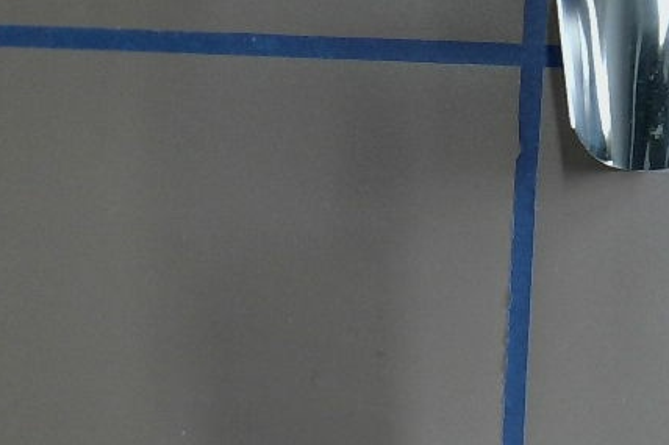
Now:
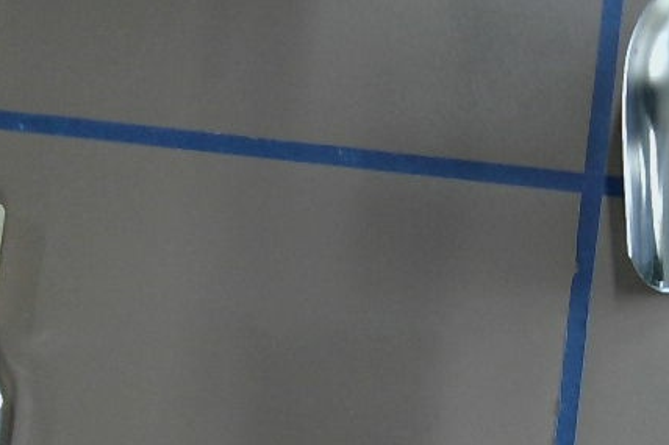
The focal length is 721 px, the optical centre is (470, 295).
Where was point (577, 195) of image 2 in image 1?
[516, 69]
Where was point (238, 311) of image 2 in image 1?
[162, 222]
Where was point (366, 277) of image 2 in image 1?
[295, 175]
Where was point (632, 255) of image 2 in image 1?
[577, 131]
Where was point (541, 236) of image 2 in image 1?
[480, 117]
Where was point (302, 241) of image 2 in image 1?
[223, 141]
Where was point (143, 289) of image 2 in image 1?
[58, 206]
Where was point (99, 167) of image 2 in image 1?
out of view
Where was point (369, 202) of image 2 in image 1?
[291, 93]
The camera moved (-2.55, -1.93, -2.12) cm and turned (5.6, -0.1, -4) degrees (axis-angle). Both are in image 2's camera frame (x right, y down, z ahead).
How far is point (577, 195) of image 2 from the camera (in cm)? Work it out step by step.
Same point in image 1: (516, 69)
Lens distortion: small
Without the rotation = (516, 69) rotated by (-5.6, 0.1, 4) degrees = (529, 148)
Shift in x = 529 - 577 = -48 px
Pixels from centre = 529 - 470 = 59 px
Depth = (focal length · move right - pixels from centre · move ahead) / shift = (721 · (-2.55) - 59 · (-2.12)) / (-48) = (-1838.55 - (-125.08)) / (-48) = -1713.47 / (-48) = 35.7 cm
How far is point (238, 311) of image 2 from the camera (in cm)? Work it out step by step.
Same point in image 1: (162, 222)
Lens distortion: small
Without the rotation = (162, 222) rotated by (-5.6, 0.1, 4) degrees = (169, 272)
Shift in x = 169 - 238 = -69 px
Pixels from centre = 169 - 470 = -301 px
Depth = (focal length · move right - pixels from centre · move ahead) / shift = (721 · (-2.55) - (-301) · (-2.12)) / (-69) = (-1838.55 - 638.12) / (-69) = -2476.67 / (-69) = 35.9 cm
